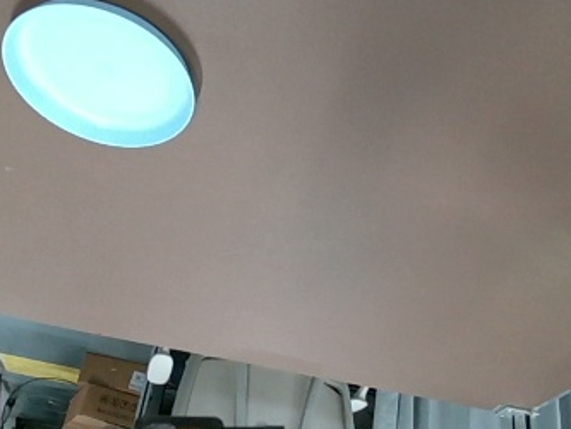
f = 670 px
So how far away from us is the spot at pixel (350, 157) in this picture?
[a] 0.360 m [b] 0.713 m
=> b
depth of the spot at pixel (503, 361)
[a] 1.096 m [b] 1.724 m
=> a
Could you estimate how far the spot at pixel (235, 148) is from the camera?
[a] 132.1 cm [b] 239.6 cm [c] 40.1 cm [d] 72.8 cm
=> d
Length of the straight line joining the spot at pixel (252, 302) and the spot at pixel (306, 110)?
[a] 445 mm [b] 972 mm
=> a
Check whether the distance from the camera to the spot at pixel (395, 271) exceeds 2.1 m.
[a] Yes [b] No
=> b
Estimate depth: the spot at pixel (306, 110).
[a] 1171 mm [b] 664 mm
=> b
